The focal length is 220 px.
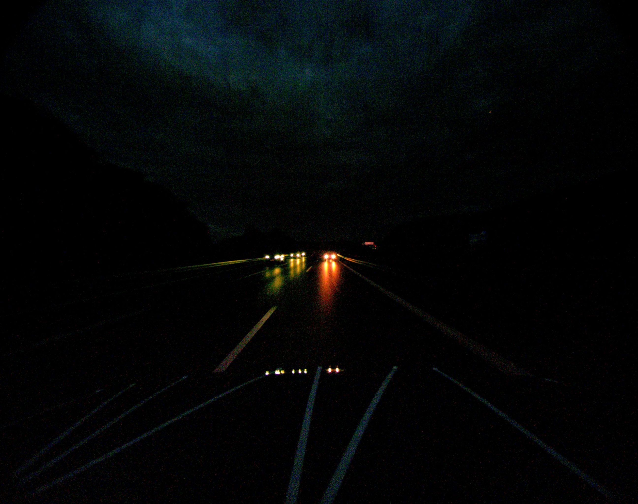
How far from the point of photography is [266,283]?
1225 centimetres

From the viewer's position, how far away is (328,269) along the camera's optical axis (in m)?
20.9

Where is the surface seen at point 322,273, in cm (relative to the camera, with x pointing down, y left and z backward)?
(143, -18, -1666)

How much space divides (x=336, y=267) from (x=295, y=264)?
7506 millimetres

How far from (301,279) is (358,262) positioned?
30.5ft

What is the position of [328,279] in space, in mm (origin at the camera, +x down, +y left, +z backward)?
(1465, -507, -13372)

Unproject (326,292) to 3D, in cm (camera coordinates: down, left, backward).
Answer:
(156, -27, -932)

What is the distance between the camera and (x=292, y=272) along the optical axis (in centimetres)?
1757

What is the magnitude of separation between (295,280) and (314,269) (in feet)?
24.6

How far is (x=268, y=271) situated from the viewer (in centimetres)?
1881

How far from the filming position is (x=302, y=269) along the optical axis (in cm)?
2041

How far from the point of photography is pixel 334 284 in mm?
11344

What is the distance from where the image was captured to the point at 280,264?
92.3 feet

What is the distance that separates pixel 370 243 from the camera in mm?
69686

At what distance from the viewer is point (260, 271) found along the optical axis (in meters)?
19.0
